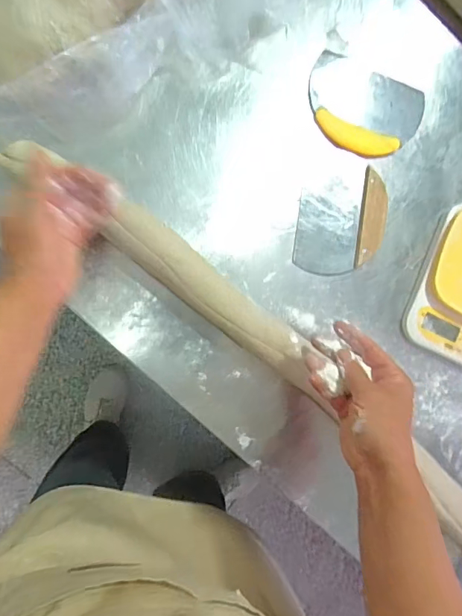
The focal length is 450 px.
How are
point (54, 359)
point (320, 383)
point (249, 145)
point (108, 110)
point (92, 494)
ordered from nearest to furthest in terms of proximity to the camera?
point (320, 383), point (108, 110), point (249, 145), point (92, 494), point (54, 359)

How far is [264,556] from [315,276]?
1.316 ft

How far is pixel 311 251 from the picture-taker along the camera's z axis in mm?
568

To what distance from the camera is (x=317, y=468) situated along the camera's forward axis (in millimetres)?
561

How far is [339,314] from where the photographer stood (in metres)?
0.57

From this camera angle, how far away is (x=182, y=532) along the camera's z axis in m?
0.63

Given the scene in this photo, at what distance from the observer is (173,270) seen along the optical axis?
19.74 inches

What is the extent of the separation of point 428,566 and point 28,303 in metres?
0.40

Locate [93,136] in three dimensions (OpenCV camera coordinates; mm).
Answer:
(-162, -202, 530)

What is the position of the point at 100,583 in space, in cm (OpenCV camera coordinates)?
(-11.7, 24.7, 40.3)

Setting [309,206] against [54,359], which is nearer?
[309,206]

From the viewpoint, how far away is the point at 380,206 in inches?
22.47

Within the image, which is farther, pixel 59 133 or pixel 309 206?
pixel 309 206

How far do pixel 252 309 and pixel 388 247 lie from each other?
0.712 feet

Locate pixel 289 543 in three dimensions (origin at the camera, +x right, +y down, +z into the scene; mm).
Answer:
(174, 697, 1333)

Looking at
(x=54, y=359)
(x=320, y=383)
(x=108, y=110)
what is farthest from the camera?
(x=54, y=359)

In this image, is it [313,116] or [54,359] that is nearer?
[313,116]

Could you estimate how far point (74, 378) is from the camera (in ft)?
4.09

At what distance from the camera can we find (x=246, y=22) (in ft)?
1.76

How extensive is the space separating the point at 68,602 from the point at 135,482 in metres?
0.89

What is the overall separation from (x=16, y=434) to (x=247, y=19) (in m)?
1.12

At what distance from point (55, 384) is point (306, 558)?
89.5 centimetres

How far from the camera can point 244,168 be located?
57.0 cm
